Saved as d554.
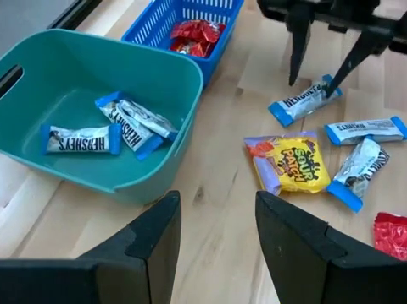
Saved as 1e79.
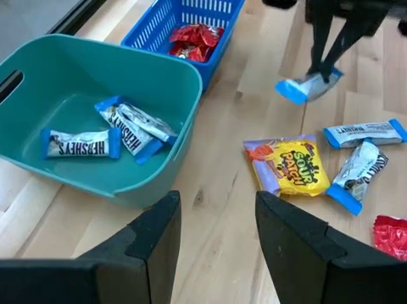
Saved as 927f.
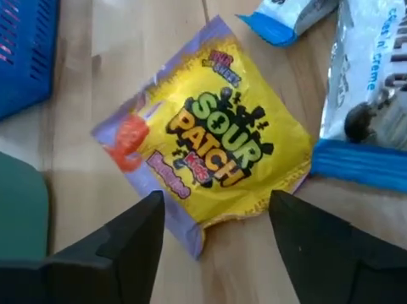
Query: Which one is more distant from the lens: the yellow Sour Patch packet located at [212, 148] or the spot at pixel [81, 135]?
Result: spot at pixel [81, 135]
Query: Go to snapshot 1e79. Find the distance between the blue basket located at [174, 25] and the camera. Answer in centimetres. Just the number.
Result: 41.4
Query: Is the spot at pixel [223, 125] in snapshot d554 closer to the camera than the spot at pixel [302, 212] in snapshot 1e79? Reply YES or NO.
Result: NO
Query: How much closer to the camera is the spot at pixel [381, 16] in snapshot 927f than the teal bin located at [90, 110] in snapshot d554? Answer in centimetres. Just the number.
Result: 23.0
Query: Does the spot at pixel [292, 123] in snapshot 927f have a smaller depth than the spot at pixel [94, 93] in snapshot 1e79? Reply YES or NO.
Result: YES
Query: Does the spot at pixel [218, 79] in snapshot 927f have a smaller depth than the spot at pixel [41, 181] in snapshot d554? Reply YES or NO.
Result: YES
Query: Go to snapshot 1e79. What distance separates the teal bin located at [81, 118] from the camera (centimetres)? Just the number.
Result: 32.3
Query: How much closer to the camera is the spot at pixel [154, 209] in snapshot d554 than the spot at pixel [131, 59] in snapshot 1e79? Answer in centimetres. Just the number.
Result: 19.6
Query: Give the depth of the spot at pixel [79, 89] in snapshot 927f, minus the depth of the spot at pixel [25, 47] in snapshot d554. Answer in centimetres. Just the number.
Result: -9.7
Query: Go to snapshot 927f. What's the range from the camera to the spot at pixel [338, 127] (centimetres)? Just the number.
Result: 9.1
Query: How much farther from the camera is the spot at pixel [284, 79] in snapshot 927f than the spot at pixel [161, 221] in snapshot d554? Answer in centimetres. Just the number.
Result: 4.6
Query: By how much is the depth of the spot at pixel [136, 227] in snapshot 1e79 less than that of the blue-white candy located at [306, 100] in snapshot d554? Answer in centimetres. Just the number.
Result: 25.0
